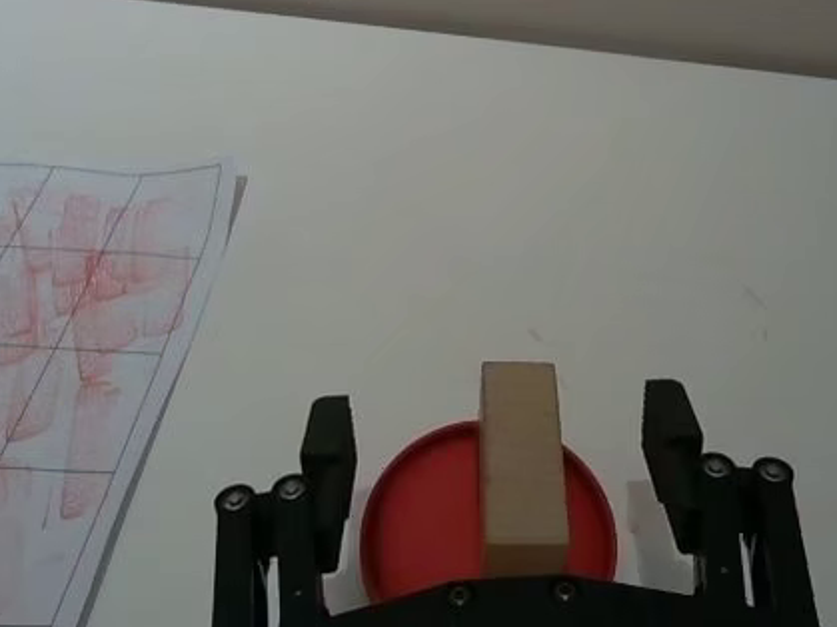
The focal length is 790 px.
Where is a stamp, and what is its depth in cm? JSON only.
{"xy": [518, 464], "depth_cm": 15.6}
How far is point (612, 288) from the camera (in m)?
0.258
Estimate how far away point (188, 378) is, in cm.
22.8
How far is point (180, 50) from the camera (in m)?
0.325
